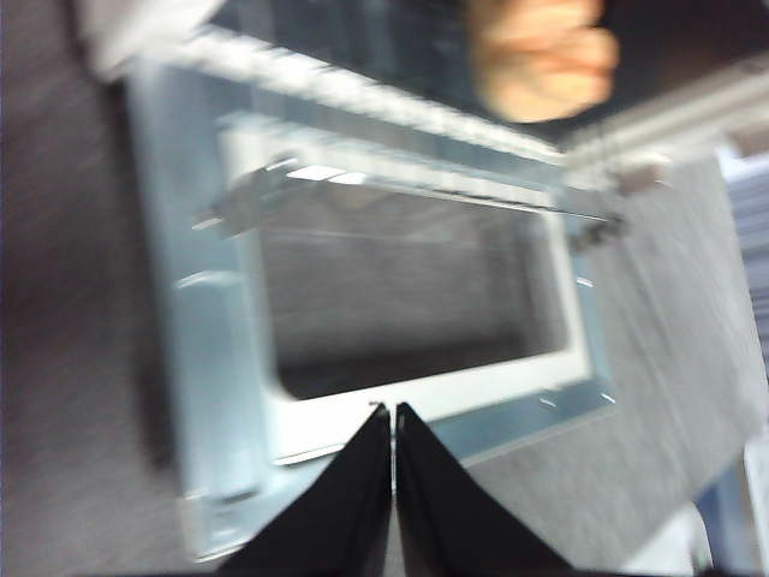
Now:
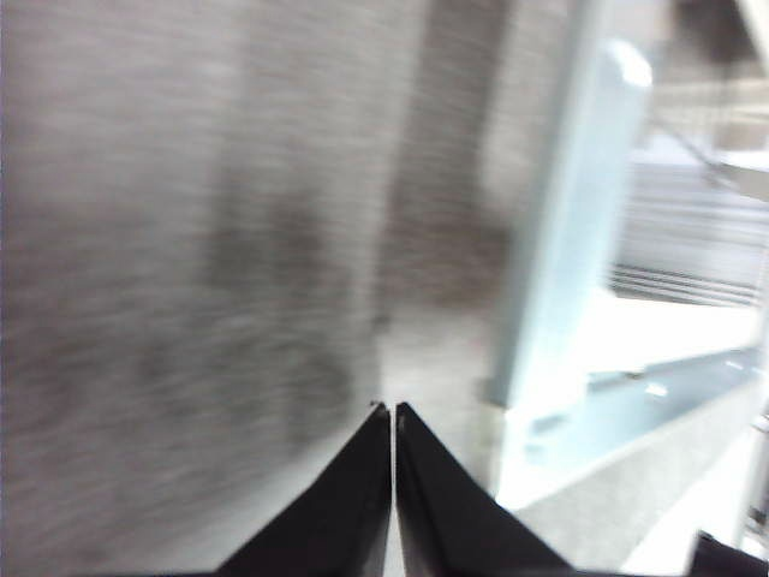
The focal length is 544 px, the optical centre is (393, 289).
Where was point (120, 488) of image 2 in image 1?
out of view
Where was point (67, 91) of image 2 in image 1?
out of view
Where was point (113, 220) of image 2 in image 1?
out of view
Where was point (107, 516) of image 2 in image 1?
out of view
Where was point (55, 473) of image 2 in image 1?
out of view
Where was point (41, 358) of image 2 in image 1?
out of view
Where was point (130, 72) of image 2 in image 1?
out of view
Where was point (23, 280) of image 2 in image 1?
out of view
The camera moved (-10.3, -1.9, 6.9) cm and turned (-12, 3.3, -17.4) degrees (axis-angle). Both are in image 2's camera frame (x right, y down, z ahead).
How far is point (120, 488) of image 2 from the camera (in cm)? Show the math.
Match in image 1: out of view, so can't triangulate
Estimated depth ≈ 9.3 cm
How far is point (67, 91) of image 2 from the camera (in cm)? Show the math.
Match in image 1: out of view, so can't triangulate
Estimated depth ≈ 7.4 cm
